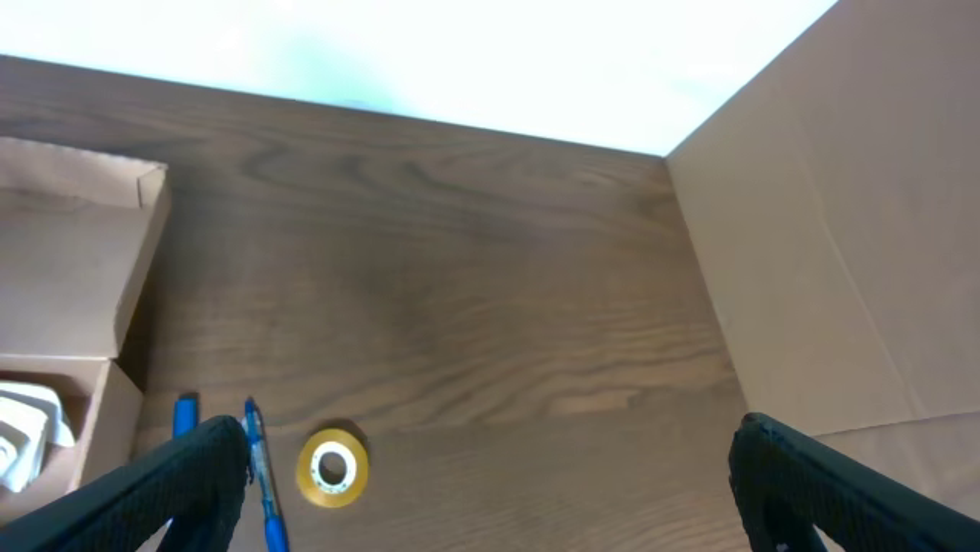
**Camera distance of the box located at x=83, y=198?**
In camera coordinates, the box located at x=83, y=198 has a depth of 34.9 cm.

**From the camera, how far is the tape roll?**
The z-distance from the camera to the tape roll is 37.6 cm.

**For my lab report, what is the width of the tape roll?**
The estimated width of the tape roll is 5.5 cm.

